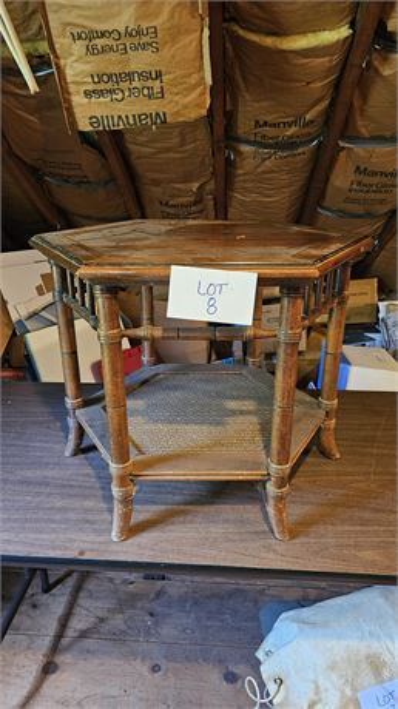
How far back from the lens is pixel <222, 295> (mm)?
Answer:
901 mm
depth from camera for the turned wooden leg seen at <116, 410>
[mm]
Answer:
990 mm
Determine whether the table foot seen at <122, 510> is positioned farther from the camera than the white tag with number seen at <212, 295>. Yes or no?
Answer:
yes
Seen from the camera, which is farther off, pixel <199, 130> or pixel <258, 54>?
Answer:
pixel <199, 130>
